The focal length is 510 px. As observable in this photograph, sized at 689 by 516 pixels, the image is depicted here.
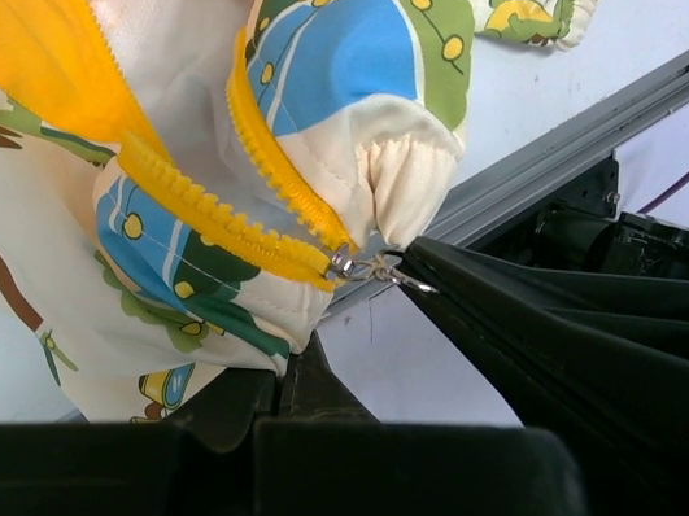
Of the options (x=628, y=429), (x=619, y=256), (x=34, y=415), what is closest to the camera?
(x=628, y=429)

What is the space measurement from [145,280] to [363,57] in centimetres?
6.9

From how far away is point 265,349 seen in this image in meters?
0.110

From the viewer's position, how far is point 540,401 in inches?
3.81

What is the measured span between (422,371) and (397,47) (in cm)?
39.0

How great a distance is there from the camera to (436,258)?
11.9 cm

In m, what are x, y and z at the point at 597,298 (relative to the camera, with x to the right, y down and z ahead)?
(0.059, 0.010, 0.123)

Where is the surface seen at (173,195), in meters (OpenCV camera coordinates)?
(-0.036, -0.013, 0.106)

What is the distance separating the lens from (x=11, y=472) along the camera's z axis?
31 mm

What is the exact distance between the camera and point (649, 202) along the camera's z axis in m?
0.584

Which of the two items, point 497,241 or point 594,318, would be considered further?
point 497,241

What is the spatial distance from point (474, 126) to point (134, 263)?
1.116 ft

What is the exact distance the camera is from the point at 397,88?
115 millimetres

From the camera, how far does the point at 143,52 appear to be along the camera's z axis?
25.1cm

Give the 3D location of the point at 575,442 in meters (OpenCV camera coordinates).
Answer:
(0.041, 0.033, 0.092)

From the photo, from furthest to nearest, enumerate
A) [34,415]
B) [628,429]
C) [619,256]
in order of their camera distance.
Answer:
[619,256], [34,415], [628,429]

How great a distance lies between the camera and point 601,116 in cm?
49.9

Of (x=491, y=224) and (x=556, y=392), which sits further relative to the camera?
(x=491, y=224)

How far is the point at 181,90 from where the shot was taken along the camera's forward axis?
0.877 feet

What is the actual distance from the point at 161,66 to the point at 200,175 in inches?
2.36

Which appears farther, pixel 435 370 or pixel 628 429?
pixel 435 370

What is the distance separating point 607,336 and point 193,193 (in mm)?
84

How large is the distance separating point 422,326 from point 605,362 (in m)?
0.361
